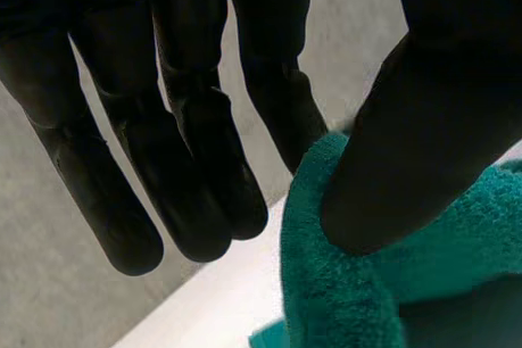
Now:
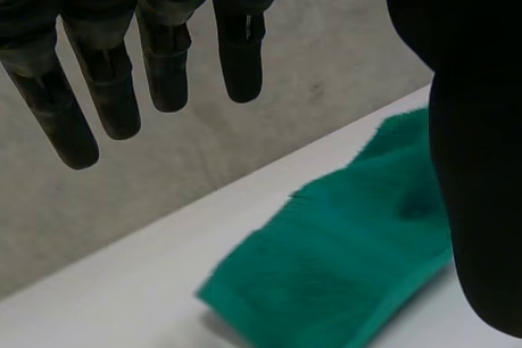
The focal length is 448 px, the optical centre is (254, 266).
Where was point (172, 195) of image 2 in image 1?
[123, 318]
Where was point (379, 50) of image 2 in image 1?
[266, 155]
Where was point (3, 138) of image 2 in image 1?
out of view
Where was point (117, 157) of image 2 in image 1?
[69, 301]
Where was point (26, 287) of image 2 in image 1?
out of view
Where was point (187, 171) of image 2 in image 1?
[131, 295]
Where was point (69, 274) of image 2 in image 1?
out of view
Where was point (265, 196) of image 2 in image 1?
[203, 304]
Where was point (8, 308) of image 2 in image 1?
out of view
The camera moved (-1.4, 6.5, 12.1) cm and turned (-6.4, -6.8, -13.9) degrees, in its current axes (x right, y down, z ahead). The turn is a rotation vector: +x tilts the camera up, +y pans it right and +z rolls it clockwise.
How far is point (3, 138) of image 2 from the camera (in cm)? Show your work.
In image 1: out of view, so can't triangulate
Depth ~ 55.7 cm
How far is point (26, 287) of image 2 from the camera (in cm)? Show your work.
In image 1: out of view, so can't triangulate
Depth ~ 61.0 cm
